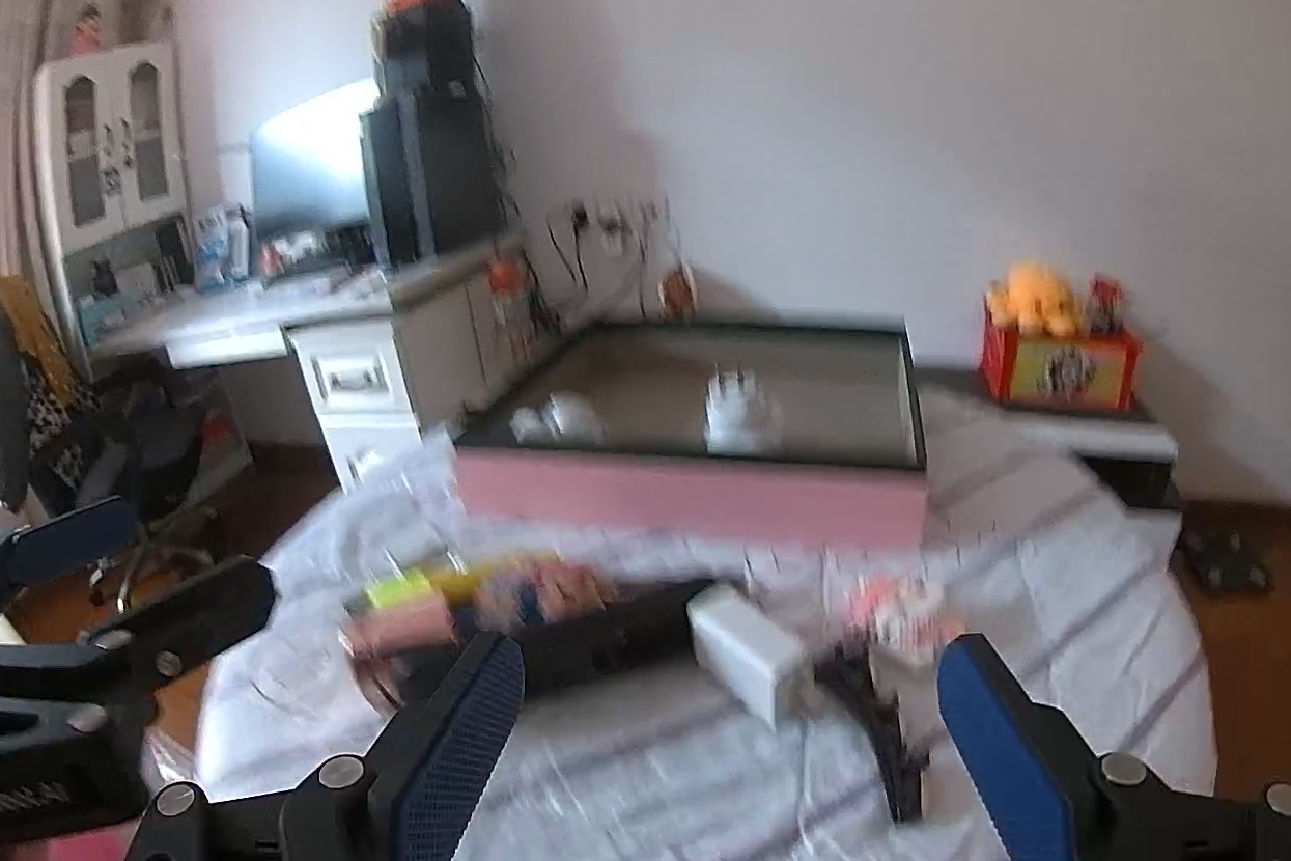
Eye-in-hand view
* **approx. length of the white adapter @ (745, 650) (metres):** 0.07
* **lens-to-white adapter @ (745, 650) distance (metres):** 0.24
